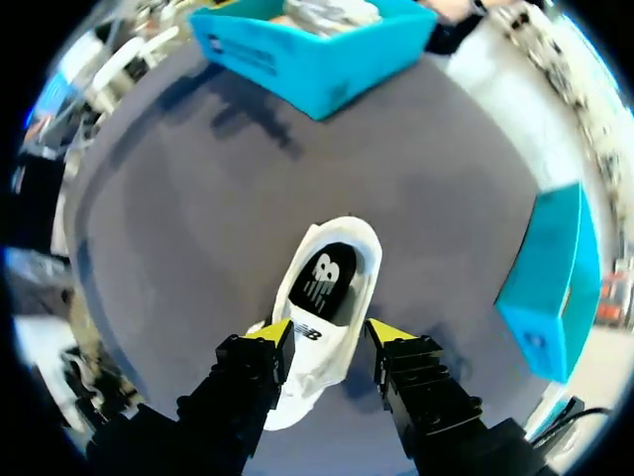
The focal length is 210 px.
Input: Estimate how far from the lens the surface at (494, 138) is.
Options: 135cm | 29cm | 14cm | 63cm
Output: 29cm
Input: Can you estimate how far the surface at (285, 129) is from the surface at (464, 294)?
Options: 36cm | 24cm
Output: 36cm
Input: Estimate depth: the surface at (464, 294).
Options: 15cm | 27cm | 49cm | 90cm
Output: 27cm
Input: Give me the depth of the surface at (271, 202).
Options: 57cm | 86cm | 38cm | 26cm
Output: 26cm
